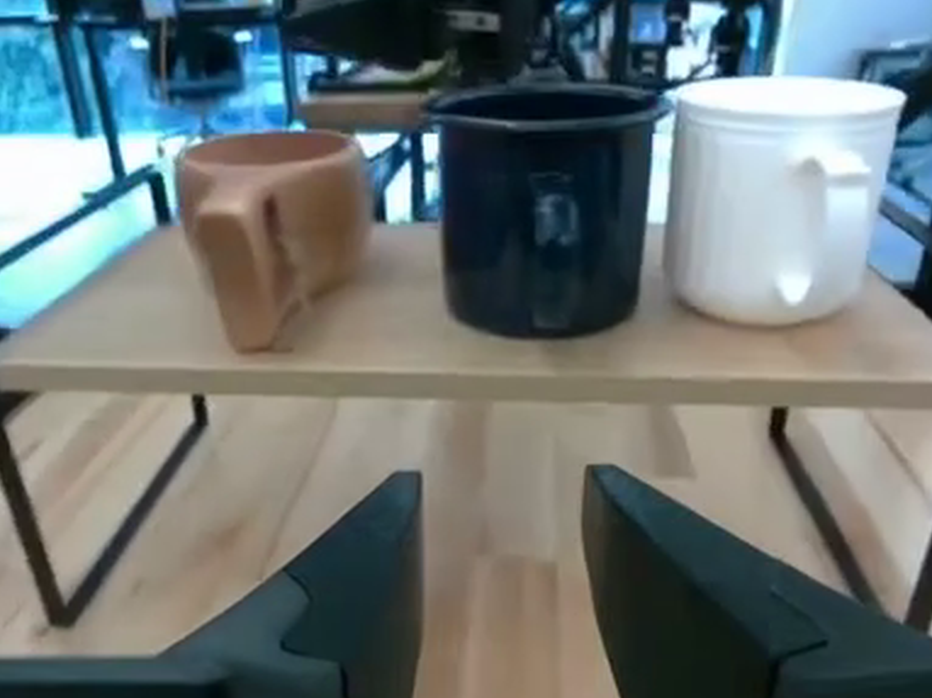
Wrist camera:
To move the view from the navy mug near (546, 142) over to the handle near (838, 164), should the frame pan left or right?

right

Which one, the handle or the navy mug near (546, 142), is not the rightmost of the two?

the navy mug

